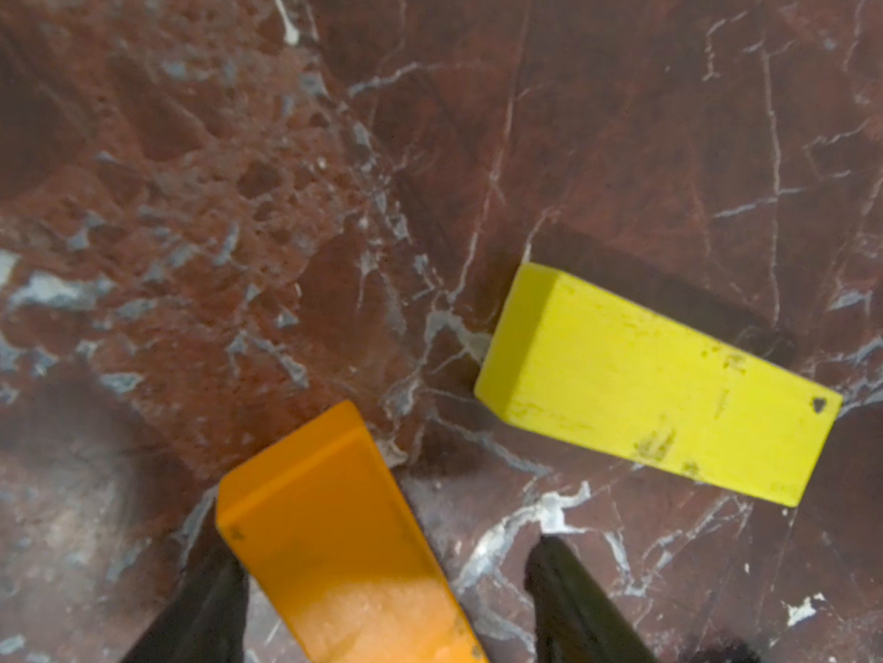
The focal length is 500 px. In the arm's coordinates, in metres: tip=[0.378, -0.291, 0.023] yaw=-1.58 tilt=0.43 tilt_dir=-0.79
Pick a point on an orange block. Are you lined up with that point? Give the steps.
Orange block: pixel (360, 578)
Going straight down, the gripper lands at: (390, 564)
Error right in the image ≈ -0.008 m
Error up in the image ≈ 0.004 m
Image right, in the arm's axes = (cos(yaw), sin(yaw)) = (cos(-1.58), sin(-1.58)) = (-0.009, -1.000)
Image up, in the arm's axes = (-sin(yaw), cos(yaw)) = (1.000, -0.009)
Move = error right × image right + error up × image up = -0.008 × (-0.009, -1.000) + 0.004 × (1.000, -0.009) = (0.004, 0.008) m
Target = tip + move = (0.378, -0.291) + (0.004, 0.008) = (0.382, -0.283) m
Length of the move = √(0.004² + 0.008²) = 0.009 m
Lined up (within 0.02 m)? 0.009 < 0.02, so yes
